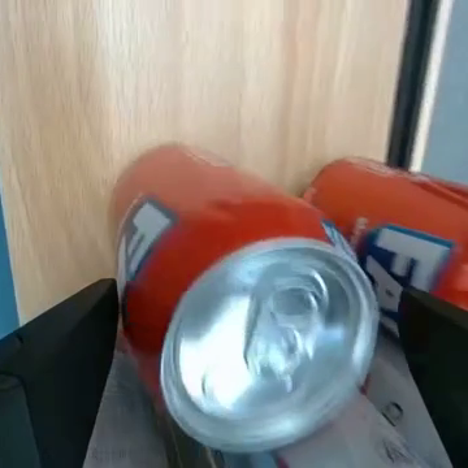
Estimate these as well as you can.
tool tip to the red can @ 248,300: 7 mm
